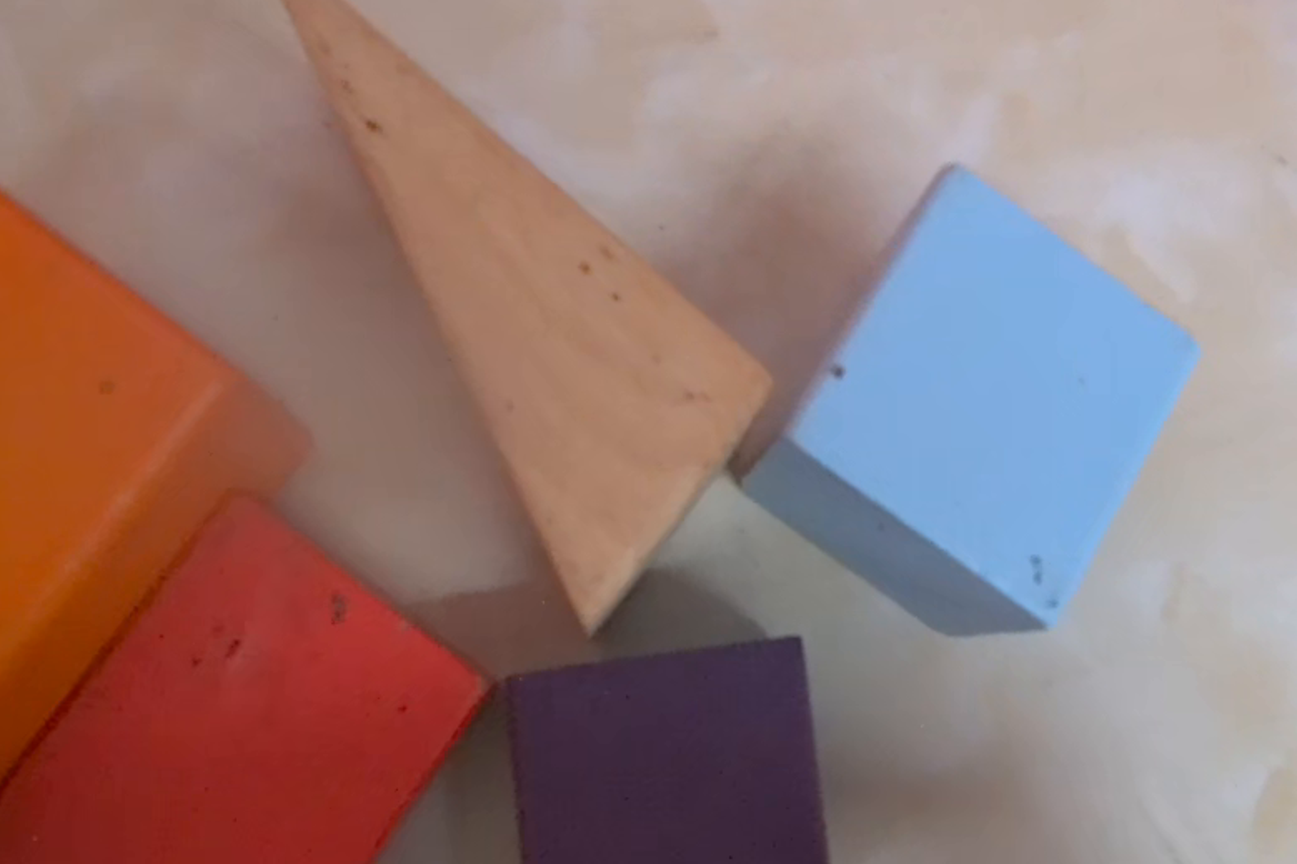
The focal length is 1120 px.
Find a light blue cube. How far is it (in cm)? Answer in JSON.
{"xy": [951, 463], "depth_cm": 10.0}
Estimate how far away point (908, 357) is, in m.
0.100
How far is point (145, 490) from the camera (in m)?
0.091
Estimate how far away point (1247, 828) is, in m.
0.129
